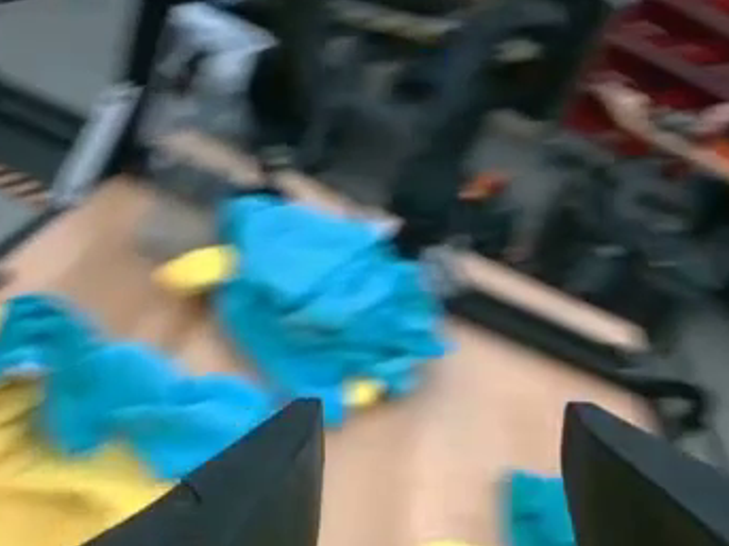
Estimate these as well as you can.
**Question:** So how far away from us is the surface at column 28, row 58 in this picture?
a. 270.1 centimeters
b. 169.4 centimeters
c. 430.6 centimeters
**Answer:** a

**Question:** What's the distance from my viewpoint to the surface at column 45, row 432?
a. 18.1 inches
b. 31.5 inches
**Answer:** a

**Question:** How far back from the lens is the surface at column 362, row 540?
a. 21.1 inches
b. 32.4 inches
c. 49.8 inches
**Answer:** a

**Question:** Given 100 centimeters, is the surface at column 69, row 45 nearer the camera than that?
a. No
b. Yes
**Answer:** a

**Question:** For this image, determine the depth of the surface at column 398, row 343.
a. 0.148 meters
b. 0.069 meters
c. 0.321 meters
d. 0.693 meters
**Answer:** d

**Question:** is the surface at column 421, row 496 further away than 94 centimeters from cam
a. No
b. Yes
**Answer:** a

